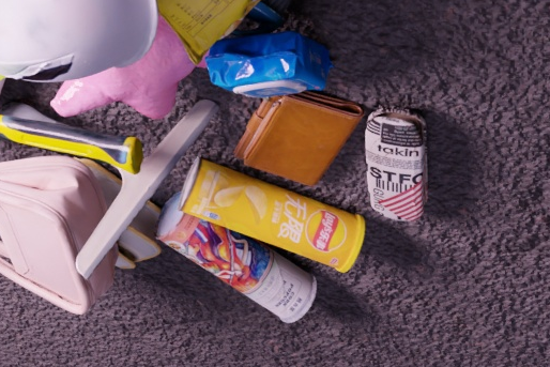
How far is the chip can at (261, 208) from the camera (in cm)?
116.6
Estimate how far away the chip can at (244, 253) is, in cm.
123.9
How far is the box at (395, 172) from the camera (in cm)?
107.5
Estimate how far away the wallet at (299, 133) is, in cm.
109.2
